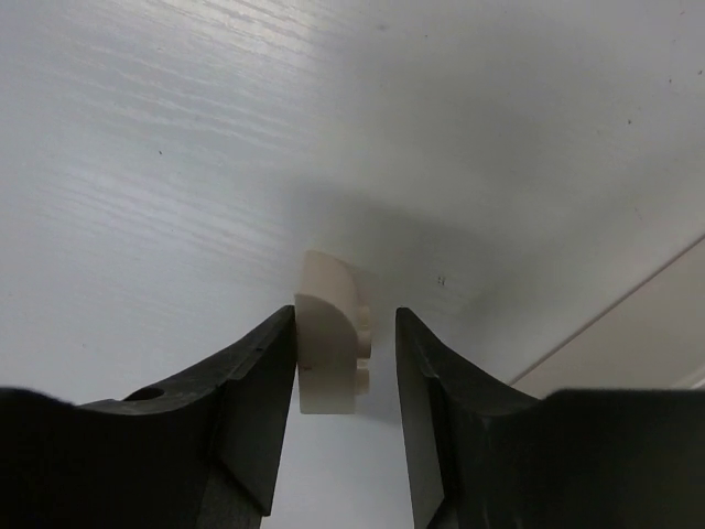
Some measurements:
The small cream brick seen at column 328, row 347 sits one hundred thirty-five millimetres from the camera.
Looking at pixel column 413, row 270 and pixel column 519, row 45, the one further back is pixel column 413, row 270.
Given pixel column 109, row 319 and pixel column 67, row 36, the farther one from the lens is pixel column 109, row 319.
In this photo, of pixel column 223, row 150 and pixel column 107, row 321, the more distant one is pixel column 107, row 321.
